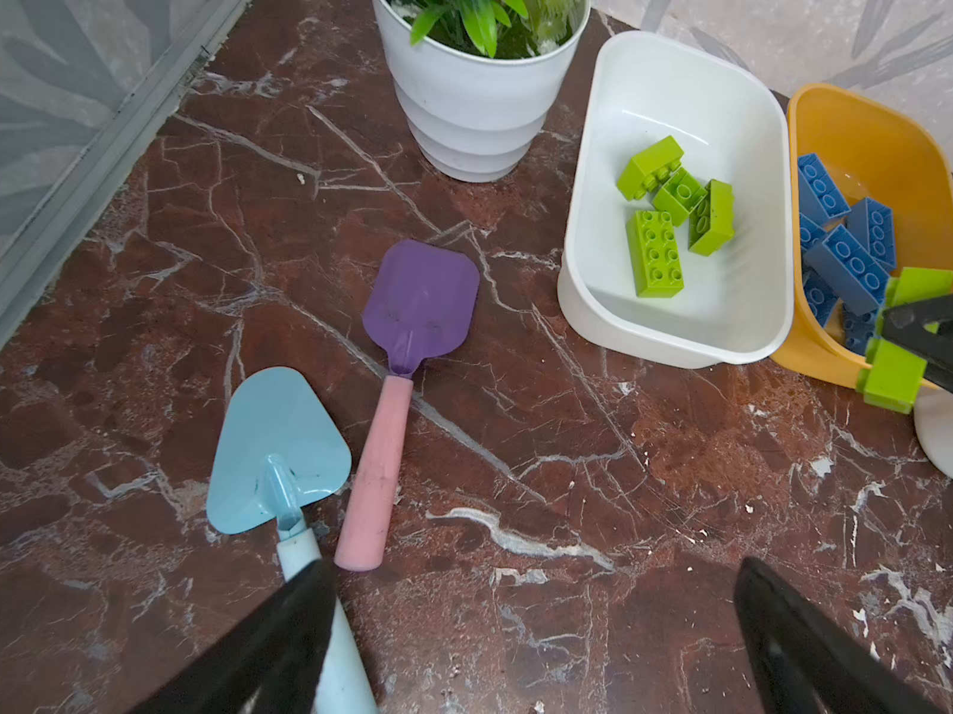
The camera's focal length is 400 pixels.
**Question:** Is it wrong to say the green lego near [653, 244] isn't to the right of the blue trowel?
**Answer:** Yes

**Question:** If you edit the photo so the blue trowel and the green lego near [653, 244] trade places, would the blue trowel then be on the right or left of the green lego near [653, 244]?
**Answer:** Right

